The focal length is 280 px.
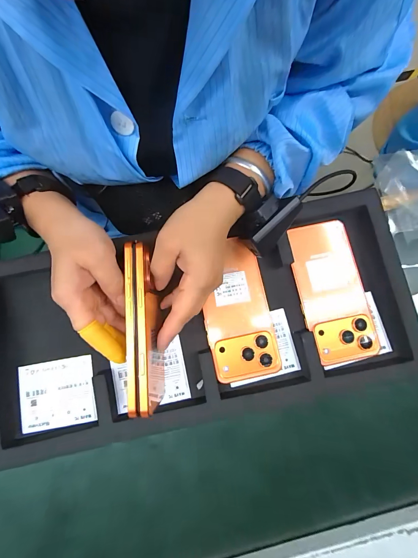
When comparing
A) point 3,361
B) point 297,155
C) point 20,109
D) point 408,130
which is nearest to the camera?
point 20,109

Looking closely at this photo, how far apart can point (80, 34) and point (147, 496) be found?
432mm

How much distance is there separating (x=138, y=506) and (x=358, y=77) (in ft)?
1.636

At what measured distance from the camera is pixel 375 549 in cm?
30.8

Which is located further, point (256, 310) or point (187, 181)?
point (256, 310)

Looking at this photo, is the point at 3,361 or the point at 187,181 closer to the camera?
the point at 187,181

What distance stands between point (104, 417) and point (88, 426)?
0.022 m

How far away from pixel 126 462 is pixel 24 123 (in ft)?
1.176

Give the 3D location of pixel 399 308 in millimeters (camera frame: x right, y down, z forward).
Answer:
(216, 33, 330)

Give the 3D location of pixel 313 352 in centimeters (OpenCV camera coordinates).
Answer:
(11.5, 8.1, 31.9)

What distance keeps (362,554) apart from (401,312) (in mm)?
253

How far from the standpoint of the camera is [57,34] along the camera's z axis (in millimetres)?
157

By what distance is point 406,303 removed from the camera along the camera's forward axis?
32.9 centimetres

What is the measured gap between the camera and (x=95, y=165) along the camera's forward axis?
0.823 feet

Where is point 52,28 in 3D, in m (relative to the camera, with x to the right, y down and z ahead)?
(-0.093, -0.149, 0.154)

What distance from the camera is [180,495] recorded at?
33.1 centimetres

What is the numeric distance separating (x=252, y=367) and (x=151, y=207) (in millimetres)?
225

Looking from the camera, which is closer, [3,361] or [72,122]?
[72,122]

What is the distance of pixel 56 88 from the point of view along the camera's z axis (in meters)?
0.191

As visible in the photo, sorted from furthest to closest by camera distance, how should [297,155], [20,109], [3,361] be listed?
[3,361] → [297,155] → [20,109]

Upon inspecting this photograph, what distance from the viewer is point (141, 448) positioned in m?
0.326

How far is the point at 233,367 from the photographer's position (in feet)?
1.050

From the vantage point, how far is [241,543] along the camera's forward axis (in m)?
0.316
